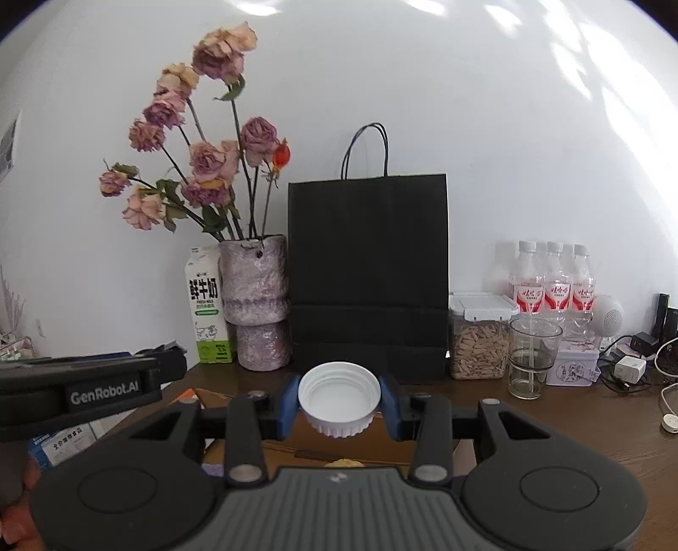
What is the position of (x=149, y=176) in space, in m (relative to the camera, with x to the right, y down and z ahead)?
(-0.475, -0.323, 0.637)

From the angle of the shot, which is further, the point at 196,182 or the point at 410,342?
the point at 410,342

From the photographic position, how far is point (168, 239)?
66.7cm

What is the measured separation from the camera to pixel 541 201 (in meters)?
0.476

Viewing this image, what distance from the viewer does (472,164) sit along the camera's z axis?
49.1cm

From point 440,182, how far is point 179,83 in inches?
17.07

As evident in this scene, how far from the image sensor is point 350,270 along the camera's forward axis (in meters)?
0.485

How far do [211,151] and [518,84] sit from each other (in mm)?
565

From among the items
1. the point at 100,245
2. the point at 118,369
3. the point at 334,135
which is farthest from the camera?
the point at 100,245

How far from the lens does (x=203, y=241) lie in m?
0.647

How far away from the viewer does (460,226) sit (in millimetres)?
527

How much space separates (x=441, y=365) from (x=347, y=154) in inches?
15.70

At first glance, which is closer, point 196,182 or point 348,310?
point 196,182

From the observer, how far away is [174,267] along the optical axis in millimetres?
682

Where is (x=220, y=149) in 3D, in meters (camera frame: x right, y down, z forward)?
(-0.170, -0.223, 0.386)

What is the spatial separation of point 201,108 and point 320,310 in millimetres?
543

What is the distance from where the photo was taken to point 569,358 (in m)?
0.406

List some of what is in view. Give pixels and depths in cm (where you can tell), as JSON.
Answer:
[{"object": "milk carton", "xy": [206, 305], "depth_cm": 57.2}, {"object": "grain jar", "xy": [479, 335], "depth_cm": 46.0}, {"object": "glass", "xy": [532, 360]}, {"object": "black paper bag", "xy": [368, 271], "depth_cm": 47.8}, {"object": "white plastic lid", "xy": [339, 399], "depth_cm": 12.9}, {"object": "brown table", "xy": [593, 428], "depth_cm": 30.0}]
